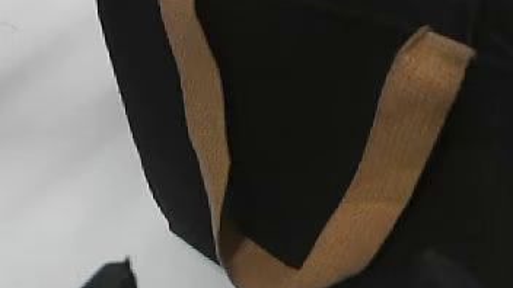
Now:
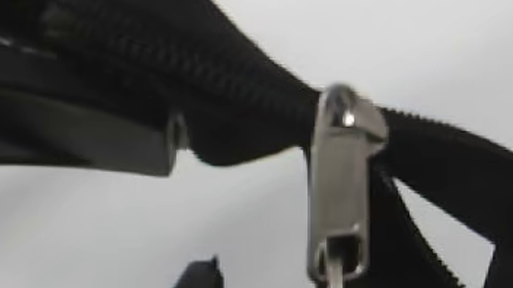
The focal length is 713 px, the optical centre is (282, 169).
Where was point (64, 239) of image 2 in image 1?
[29, 128]
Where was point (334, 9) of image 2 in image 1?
out of view
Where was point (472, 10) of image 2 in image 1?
out of view
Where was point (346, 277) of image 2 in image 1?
out of view
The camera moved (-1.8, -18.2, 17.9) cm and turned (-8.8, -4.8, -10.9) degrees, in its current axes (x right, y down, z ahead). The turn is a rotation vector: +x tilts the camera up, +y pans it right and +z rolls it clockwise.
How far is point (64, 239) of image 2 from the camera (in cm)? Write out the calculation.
Match in image 1: (29, 128)
Lens distortion: small
Without the rotation = (29, 128) rotated by (8.8, 4.8, 10.9) degrees = (111, -23)
Disparity in y = -23 - 239 = -262 px
Pixels from centre = -23 - 169 = -192 px
Depth = (focal length * move down - pixels from centre * move ahead) / disparity = (713 * (-18.2) - (-192) * 17.9) / (-262) = (-12976.6 - (-3436.8)) / (-262) = -9539.8 / (-262) = 36.4 cm
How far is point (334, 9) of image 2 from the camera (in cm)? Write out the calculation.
Match in image 1: out of view, so can't triangulate
Depth by eye ≈ 41.7 cm
